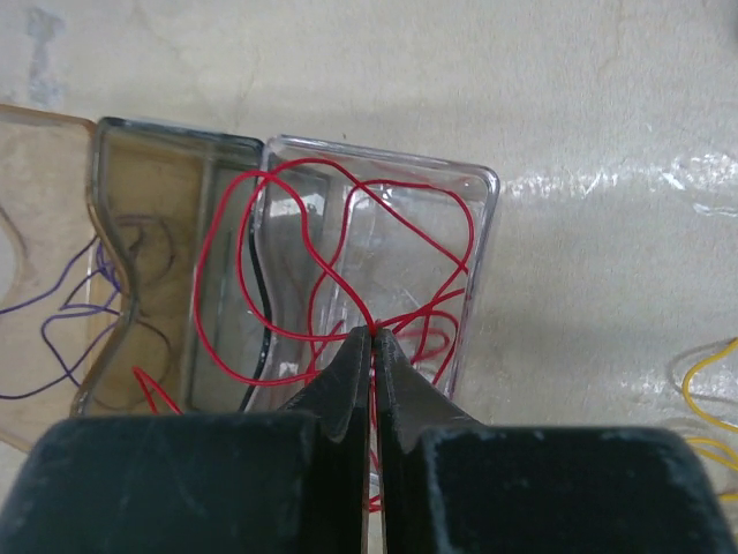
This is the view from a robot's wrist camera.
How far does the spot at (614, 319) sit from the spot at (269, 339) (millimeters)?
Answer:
166 mm
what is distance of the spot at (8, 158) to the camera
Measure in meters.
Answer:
0.295 m
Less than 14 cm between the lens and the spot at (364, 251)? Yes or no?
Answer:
no
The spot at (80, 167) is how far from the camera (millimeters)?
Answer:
275 mm
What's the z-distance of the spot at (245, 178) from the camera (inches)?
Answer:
8.6 in
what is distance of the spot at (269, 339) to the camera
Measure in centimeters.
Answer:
24.2 cm
